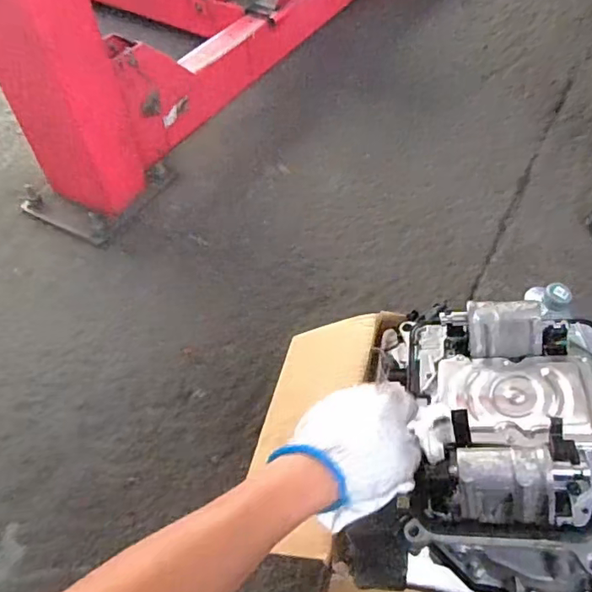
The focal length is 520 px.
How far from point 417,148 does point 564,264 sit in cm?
49.2

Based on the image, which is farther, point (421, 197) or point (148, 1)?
point (148, 1)

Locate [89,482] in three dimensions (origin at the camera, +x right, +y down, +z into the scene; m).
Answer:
(-0.323, 0.292, 0.867)

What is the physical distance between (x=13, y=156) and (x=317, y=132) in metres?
0.79

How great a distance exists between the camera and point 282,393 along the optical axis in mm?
687

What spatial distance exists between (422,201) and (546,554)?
0.96 metres

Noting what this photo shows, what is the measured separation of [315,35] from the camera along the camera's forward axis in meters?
1.70

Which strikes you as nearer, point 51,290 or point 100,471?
point 100,471

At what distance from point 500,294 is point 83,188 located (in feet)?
3.05

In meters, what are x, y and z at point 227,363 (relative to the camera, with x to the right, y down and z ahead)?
(-0.122, 0.121, 0.961)

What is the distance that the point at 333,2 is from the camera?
175.8 centimetres

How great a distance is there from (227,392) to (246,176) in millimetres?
594

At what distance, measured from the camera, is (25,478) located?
2.876ft

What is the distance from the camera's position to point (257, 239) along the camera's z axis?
115.9 centimetres

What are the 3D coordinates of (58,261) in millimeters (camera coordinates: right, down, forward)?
(-523, -79, 1189)

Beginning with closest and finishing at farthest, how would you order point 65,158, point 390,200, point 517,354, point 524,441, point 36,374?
point 524,441 → point 517,354 → point 36,374 → point 65,158 → point 390,200

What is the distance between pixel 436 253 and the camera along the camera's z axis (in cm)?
114.9

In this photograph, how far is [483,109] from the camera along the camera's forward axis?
1.49 meters

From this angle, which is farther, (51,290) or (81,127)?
(51,290)

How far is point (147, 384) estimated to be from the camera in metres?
0.97

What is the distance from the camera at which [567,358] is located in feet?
1.51

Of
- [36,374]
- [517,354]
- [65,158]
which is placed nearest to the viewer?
[517,354]

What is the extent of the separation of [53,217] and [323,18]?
115.0 cm
